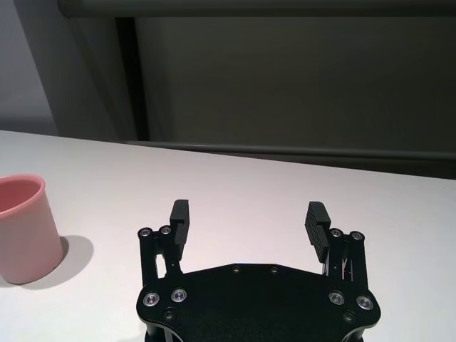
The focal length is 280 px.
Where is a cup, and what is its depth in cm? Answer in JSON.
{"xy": [23, 229], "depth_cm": 23.5}
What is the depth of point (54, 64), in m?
0.608
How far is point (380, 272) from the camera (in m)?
0.272
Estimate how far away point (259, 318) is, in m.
0.098
